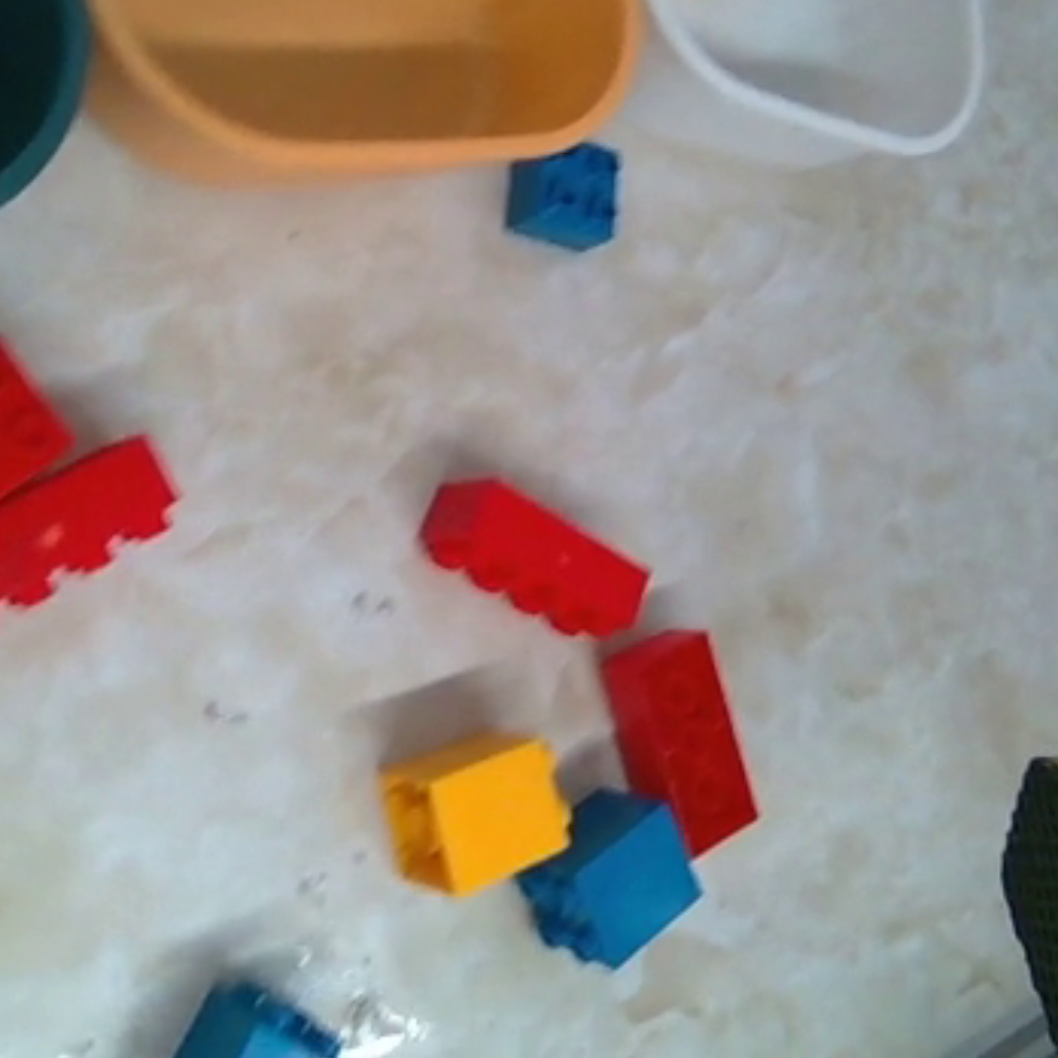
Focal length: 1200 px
Would the claim 'the red lego at 664,682 sits to the left of the yellow brick at 475,810 from the camera's view' be a mistake?
Answer: yes
Would a hand coming straight in from the left edge of the frame pass the red lego at 664,682's horizontal position before reaching the yellow brick at 475,810's?
Answer: no
